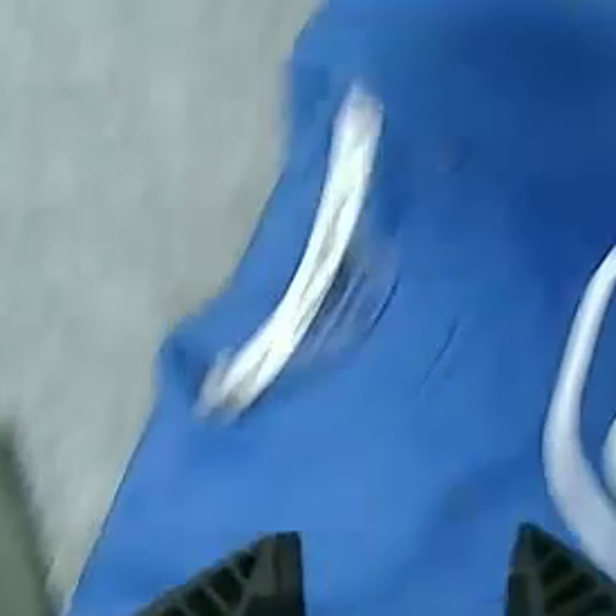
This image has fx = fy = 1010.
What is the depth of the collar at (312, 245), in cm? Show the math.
Physical size ~ 7.5 cm
Opposite edges: (228, 416), (380, 109)
Size in pixels = sqrt((380 - 228)**2 + (416 - 109)**2) = 343 px
Distance = focal length * physical size / size in pixels = 1010 * 7.5 / 343 = 22.1 cm
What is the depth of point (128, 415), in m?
0.242
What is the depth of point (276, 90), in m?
0.227
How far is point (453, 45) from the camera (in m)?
0.212
